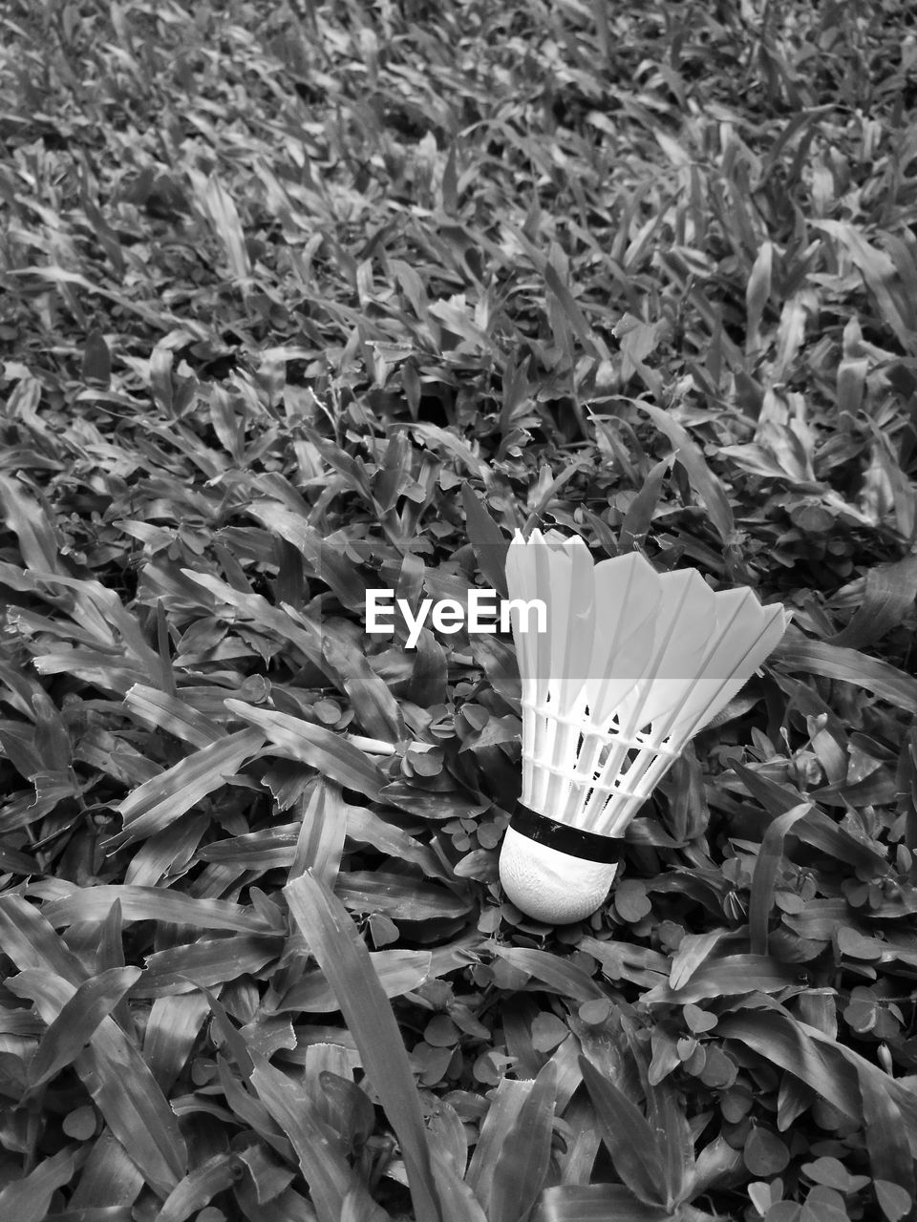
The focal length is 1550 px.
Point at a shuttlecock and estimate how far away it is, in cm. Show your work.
Position in the image: (610, 706)
Edge pixels: (537, 916), (654, 571)
Size in pixels = sqrt((654 - 537)**2 + (916 - 571)**2) = 364 px
Actual size ~ 8.1 cm
Distance = focal length * actual size / size in pixels = 1550 * 8.1 / 364 = 34.5 cm
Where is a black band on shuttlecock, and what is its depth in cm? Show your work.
Position in the image: (566, 837)
Edge pixels: (512, 817), (623, 855)
Size in pixels = sqrt((623 - 512)**2 + (855 - 817)**2) = 117 px
Actual size ~ 2.7 cm
Distance = focal length * actual size / size in pixels = 1550 * 2.7 / 117 = 35.8 cm
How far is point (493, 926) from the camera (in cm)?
36.9
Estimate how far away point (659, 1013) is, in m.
0.356
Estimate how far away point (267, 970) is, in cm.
37.0
